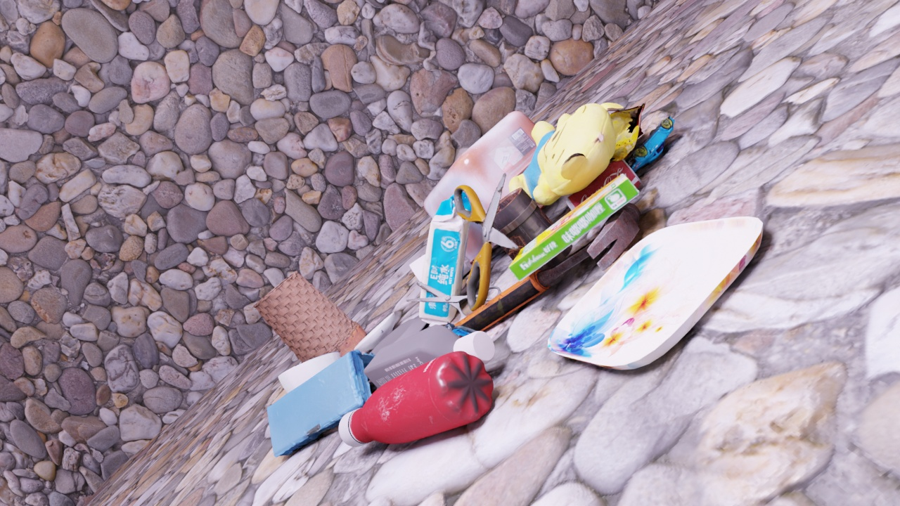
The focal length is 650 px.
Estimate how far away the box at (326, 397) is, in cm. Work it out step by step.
Edges: (269, 426), (373, 356)
Actual size ≈ 20.2 cm
Apparent size = √((373 - 269)² + (426 - 356)²) = 125 px
Distance from the camera = focal length × actual size / apparent size = 650 × 20.2 / 125 = 105.0 cm
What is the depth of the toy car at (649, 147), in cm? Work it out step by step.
Edges: (673, 120), (628, 165)
Actual size ≈ 9.3 cm
Apparent size = √((673 - 628)² + (165 - 120)²) = 64 px
Distance from the camera = focal length × actual size / apparent size = 650 × 9.3 / 64 = 94.5 cm
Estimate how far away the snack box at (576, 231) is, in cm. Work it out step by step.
Edges: (511, 272), (632, 183)
Actual size ≈ 18.3 cm
Apparent size = √((632 - 511)² + (272 - 183)²) = 150 px
Distance from the camera = focal length × actual size / apparent size = 650 × 18.3 / 150 = 79.3 cm
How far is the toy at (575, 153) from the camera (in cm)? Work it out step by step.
Edges: (591, 103), (547, 205)
Actual size ≈ 15.6 cm
Apparent size = √((591 - 547)² + (205 - 103)²) = 111 px
Distance from the camera = focal length × actual size / apparent size = 650 × 15.6 / 111 = 91.4 cm
